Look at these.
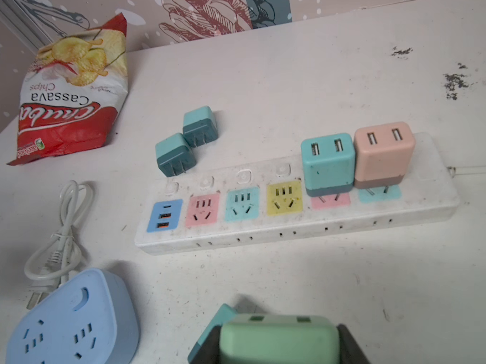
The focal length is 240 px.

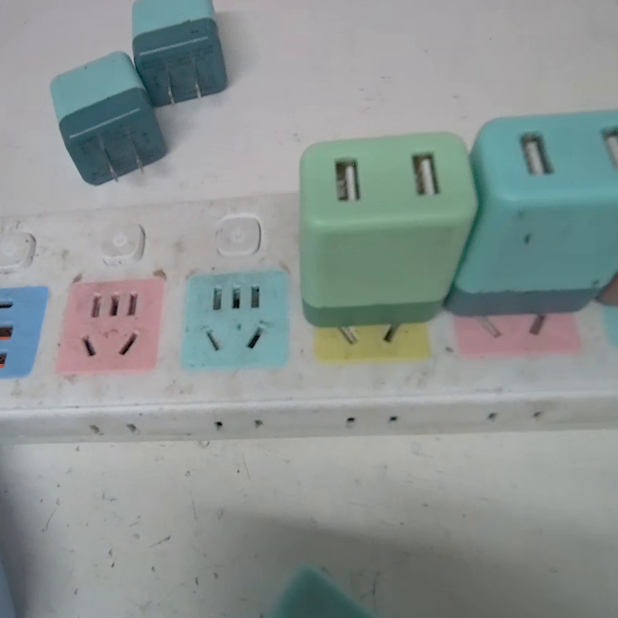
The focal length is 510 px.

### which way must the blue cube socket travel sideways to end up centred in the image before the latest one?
left

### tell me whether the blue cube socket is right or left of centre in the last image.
left

